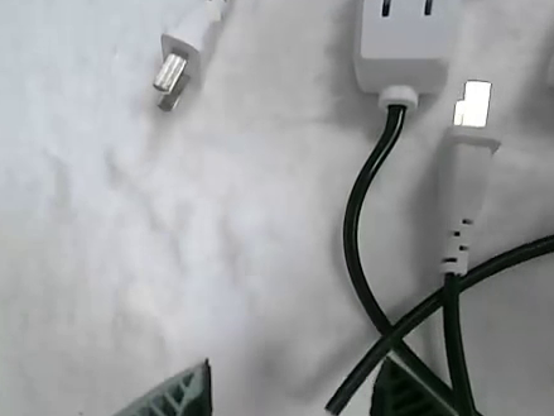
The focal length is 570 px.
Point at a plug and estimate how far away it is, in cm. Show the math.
Pixel: (409, 17)
Edge pixels: (357, 32), (454, 43)
Apparent span = √((454 − 357)² + (43 − 32)²) = 98 px
True span ≈ 2.4 cm
Distance from the camera = focal length × true span / apparent span = 570 × 2.4 / 98 = 14.0 cm
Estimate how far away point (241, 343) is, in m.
0.16
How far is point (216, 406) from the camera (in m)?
0.15
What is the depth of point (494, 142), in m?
0.14
